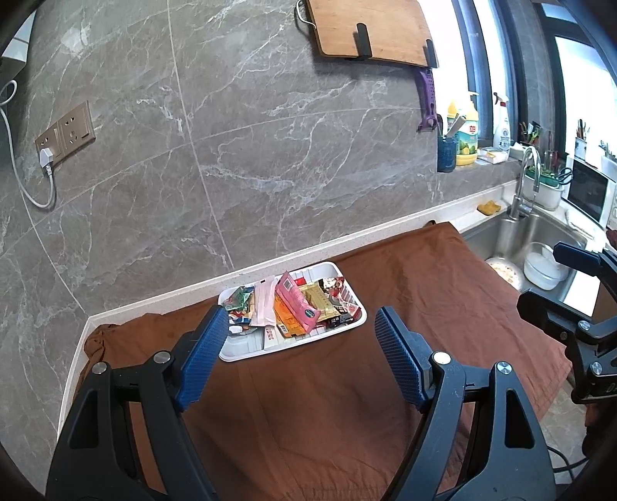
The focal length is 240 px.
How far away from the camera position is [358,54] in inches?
13.30

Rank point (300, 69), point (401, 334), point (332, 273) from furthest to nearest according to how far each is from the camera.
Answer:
1. point (332, 273)
2. point (300, 69)
3. point (401, 334)

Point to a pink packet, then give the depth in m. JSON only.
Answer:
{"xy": [297, 305], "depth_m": 0.411}

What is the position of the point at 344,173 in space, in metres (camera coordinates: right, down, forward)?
(0.091, -0.171, 0.503)

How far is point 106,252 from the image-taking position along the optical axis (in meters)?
0.392

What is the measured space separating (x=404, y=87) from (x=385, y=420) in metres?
0.669

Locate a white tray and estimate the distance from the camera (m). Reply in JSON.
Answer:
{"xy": [246, 352], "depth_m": 0.388}

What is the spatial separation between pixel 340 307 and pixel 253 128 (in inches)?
14.50

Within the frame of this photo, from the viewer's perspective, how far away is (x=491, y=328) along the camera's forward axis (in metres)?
0.342

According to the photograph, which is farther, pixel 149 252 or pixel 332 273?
pixel 332 273

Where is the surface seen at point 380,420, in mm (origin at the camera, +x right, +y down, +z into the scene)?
(112, 245, 272)

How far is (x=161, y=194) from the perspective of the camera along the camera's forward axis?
0.392 m

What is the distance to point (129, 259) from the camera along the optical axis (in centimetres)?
42.1

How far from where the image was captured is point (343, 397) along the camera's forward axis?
0.315 meters

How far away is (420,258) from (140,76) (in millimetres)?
726

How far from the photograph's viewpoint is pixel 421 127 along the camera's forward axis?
50.4cm

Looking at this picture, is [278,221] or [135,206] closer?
[135,206]

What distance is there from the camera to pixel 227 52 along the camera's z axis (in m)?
0.306

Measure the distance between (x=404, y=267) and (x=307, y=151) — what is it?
0.339m
